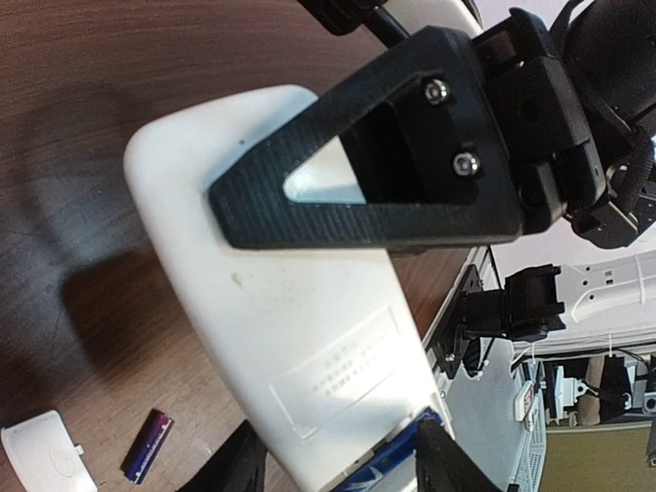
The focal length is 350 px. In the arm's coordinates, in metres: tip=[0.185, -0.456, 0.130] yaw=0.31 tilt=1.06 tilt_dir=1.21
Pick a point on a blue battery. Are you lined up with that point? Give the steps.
Blue battery: at (387, 455)
Going straight down, the gripper lands at: (340, 435)
Error right in the image ≈ 0.009 m
Error up in the image ≈ -0.006 m
Image right, in the arm's axes = (cos(yaw), sin(yaw)) = (cos(0.31), sin(0.31)) = (0.952, 0.305)
Image up, in the arm's axes = (-sin(yaw), cos(yaw)) = (-0.305, 0.952)
Move = error right · image right + error up · image up = 0.009 · (0.952, 0.305) + (-0.006) · (-0.305, 0.952) = (0.010, -0.003) m
New position = tip + move = (0.185, -0.456) + (0.010, -0.003) = (0.195, -0.459) m
Length of the move = √(0.010² + (-0.003)²) = 0.010 m
Lined up (within 0.02 m)? 0.010 < 0.02, so yes
